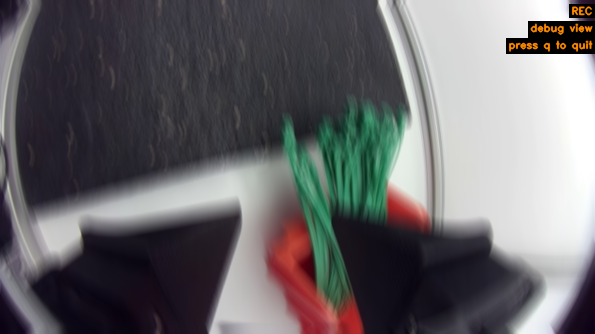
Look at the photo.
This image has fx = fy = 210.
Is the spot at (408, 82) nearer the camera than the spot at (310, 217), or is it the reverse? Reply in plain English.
The closer one is the spot at (310, 217).
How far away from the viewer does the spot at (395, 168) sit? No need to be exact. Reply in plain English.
That's 35 cm.
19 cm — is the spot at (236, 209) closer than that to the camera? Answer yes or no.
Yes
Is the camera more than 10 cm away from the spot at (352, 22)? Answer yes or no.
Yes
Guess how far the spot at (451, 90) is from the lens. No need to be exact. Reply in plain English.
36 cm, roughly.
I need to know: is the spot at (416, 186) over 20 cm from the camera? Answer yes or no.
Yes
